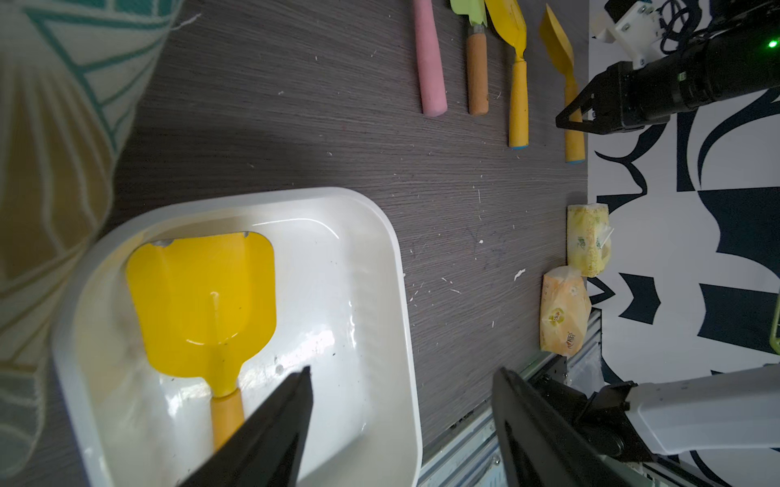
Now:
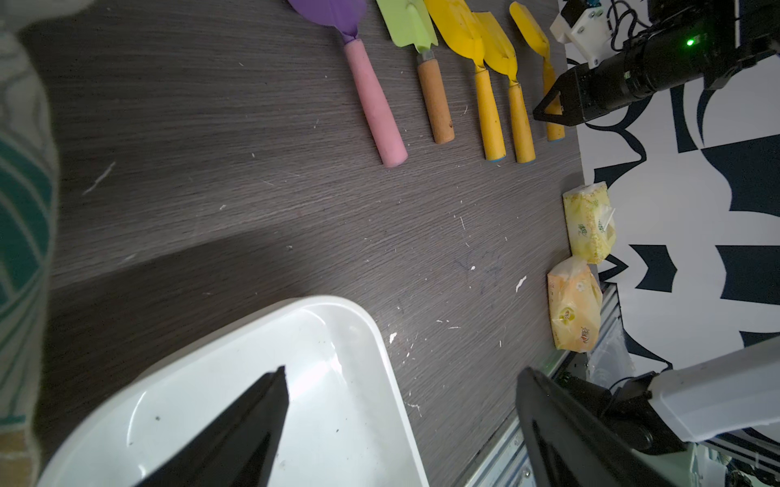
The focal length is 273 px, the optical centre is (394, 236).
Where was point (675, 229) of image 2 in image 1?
[664, 264]
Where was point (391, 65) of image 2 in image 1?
[444, 29]
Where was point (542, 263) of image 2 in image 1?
[540, 263]
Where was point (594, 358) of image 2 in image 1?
[572, 373]
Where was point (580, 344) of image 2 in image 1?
[565, 349]
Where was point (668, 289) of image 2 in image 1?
[649, 321]
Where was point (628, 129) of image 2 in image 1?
[634, 163]
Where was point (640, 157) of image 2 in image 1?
[641, 191]
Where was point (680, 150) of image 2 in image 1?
[679, 189]
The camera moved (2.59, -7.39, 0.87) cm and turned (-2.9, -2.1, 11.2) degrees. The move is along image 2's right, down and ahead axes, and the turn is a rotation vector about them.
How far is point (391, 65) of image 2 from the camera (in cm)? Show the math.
Same point in image 1: (444, 29)
Lens distortion: small, but non-square pixels can throw off triangulation
Estimated depth ≈ 28.7 cm
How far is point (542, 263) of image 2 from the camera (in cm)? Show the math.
Same point in image 1: (540, 263)
Lens distortion: small
Without the rotation = (540, 263) rotated by (2.9, 2.1, -11.2) degrees = (554, 219)
Parallax in y = 219 − 263 = -44 px
Pixels from centre = 219 − 236 = -17 px
Depth = (focal length × move down − pixels from centre × move ahead) ÷ parallax = (273 × (-7.39) − (-17) × 0.87) ÷ (-44) = (-2017.47 − (-14.79)) ÷ (-44) = -2002.68 ÷ (-44) = 45.5 cm
